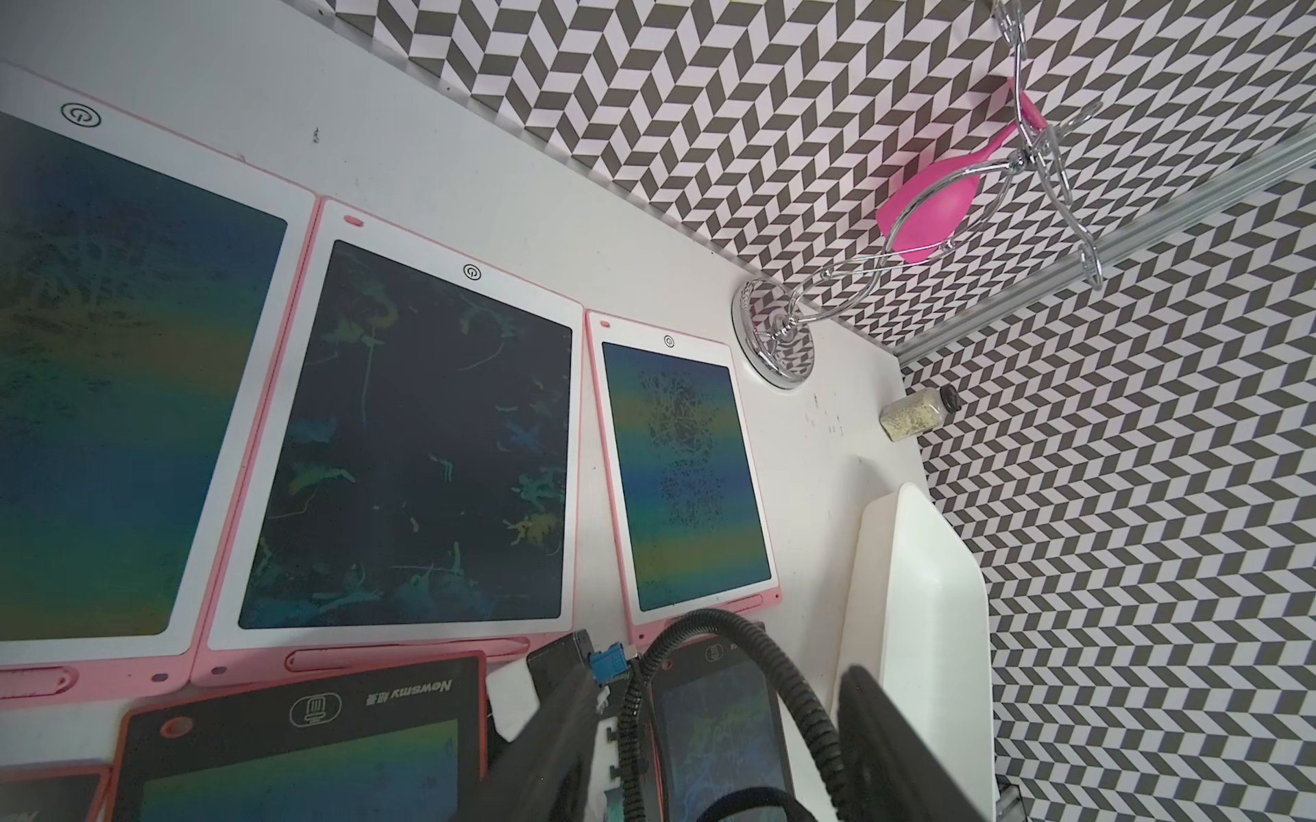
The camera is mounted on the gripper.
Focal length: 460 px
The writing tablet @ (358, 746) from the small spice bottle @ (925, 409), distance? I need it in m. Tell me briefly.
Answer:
The estimated distance from the small spice bottle @ (925, 409) to the writing tablet @ (358, 746) is 0.760 meters.
